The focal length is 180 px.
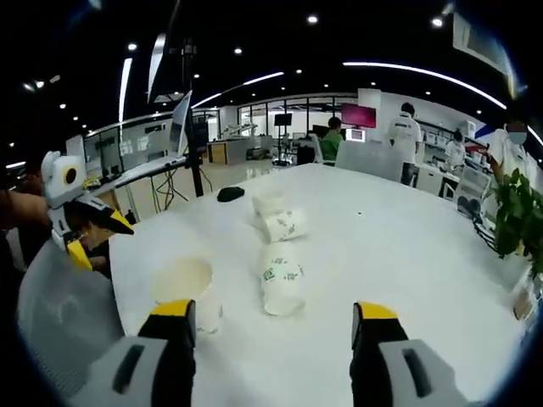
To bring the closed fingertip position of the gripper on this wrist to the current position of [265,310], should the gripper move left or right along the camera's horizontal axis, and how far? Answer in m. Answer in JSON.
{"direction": "left", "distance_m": 0.022}

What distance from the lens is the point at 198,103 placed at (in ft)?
15.48

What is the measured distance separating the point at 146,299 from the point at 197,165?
59.9cm

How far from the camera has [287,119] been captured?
3.66 meters

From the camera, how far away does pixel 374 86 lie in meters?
3.01

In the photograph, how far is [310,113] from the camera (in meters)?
4.59

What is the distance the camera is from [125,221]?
20.1cm

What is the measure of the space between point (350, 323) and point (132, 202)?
194.7 cm

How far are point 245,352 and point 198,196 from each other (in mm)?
701

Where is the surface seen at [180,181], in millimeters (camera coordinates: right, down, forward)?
(-2030, -761, 3480)

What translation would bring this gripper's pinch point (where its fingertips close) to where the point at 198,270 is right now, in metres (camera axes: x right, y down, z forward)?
(-0.090, 0.002, 0.042)

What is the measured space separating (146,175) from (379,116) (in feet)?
15.71

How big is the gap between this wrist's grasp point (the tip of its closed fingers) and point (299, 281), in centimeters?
9.2

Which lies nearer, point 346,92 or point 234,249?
point 234,249

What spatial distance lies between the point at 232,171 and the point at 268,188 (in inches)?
142.04

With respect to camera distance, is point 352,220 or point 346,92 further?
point 346,92

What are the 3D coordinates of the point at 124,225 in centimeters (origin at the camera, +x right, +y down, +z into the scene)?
(-21.8, 1.3, 19.4)

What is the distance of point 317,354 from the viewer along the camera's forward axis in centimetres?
16.0

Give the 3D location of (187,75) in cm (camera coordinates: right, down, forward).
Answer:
(-35.0, -57.5, 49.1)

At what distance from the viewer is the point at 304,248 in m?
0.35

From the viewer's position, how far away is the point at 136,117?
3.82 m

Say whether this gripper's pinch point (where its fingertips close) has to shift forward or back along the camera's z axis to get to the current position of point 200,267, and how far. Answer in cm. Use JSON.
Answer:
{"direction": "forward", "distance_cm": 4.5}

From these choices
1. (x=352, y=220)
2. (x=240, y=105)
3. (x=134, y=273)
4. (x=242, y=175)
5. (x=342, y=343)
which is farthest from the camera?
(x=240, y=105)

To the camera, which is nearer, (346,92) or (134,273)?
(134,273)

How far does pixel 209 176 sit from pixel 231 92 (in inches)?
129.45

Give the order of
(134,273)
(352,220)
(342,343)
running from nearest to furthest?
(342,343) → (134,273) → (352,220)

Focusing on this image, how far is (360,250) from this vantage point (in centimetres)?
33.7
